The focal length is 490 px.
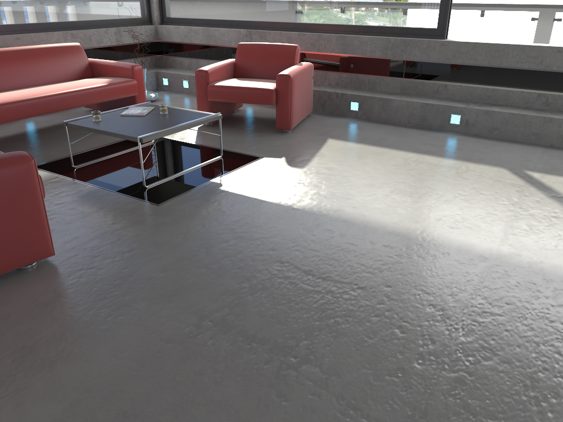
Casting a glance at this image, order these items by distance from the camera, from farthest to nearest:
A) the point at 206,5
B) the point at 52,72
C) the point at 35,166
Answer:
the point at 206,5 > the point at 52,72 > the point at 35,166

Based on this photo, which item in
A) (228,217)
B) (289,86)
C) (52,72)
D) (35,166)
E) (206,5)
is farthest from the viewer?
(206,5)

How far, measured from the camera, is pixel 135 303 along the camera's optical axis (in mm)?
2535

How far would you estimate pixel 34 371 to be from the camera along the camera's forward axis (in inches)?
81.7

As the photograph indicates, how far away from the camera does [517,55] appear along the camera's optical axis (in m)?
5.39

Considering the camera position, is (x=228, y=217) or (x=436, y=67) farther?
(x=436, y=67)

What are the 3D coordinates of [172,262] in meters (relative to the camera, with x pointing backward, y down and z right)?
(-2.91, 0.31, -0.65)

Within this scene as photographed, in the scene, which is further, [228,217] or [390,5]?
[390,5]

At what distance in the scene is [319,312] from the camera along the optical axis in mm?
2469

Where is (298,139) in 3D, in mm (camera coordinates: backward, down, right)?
(-5342, -780, 184)

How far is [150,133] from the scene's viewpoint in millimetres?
3920

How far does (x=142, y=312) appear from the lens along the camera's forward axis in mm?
2457

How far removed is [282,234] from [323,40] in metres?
4.15

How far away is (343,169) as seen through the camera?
4456 mm

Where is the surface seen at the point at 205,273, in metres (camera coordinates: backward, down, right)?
(-2.80, 0.36, -0.43)

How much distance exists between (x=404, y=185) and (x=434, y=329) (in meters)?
1.94

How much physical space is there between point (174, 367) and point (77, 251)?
1.31 metres

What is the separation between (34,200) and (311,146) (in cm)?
299

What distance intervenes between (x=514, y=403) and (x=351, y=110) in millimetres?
4793

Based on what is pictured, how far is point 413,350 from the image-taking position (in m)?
2.21

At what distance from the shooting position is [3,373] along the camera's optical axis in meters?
2.06

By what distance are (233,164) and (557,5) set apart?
18.0 feet

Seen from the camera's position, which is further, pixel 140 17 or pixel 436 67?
pixel 140 17
